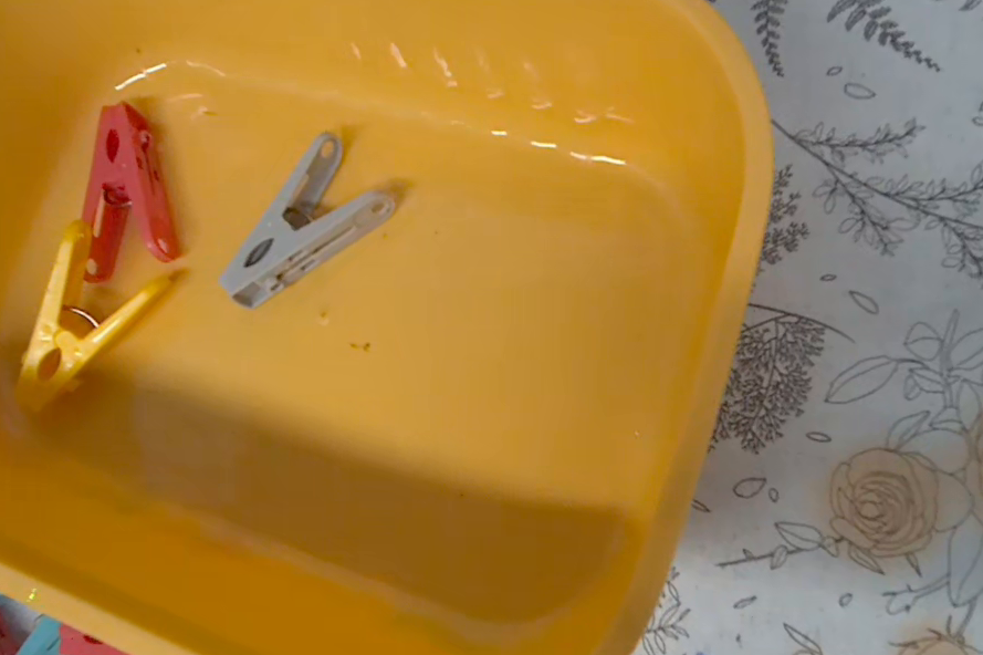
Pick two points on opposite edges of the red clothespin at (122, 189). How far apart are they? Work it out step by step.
Actual size ≈ 2.6 cm
Edges: (86, 197), (164, 180)
Size in pixels = √((164 − 86)² + (197 − 180)²) = 80 px
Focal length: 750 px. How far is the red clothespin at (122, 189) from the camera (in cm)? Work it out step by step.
Distance = focal length × actual size ÷ size in pixels = 750 × 2.6 ÷ 80 = 24.4 cm
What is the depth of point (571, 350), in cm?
21.6
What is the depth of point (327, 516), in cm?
21.8
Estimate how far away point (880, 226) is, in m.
0.208
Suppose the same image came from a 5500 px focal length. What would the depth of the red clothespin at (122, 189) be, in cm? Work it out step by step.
Distance = focal length × actual size ÷ size in pixels = 5500 × 2.6 ÷ 80 = 178.8 cm
